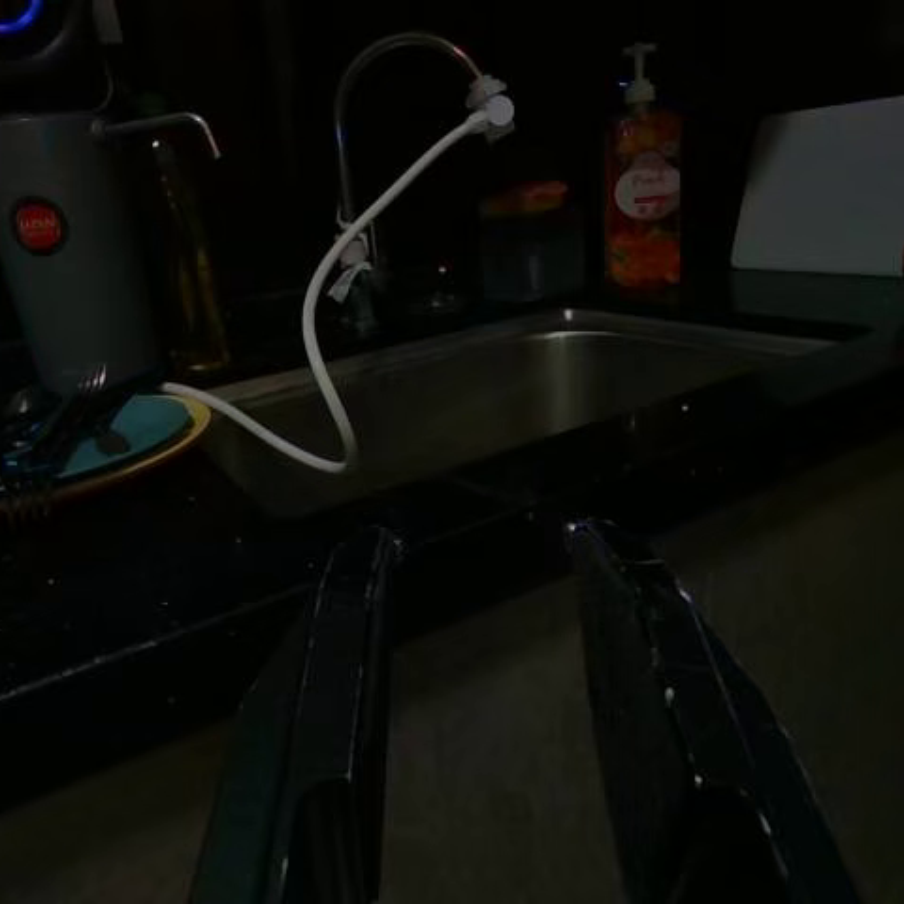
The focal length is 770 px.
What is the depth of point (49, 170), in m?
0.613
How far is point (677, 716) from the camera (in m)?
0.069
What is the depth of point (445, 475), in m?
0.425
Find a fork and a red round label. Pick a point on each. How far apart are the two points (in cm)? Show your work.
Fork: pixel (32, 469), depth ≈ 44.2 cm
Red round label: pixel (40, 230), depth ≈ 62.1 cm
Difference in the image plane ≈ 20.7 cm
Depth difference = 62.1 - 44.2 = 17.9 cm
Straight-line distance = √(difference in the image plane² + depth difference²) = √(20.7² + 17.9²) = 27.4 cm
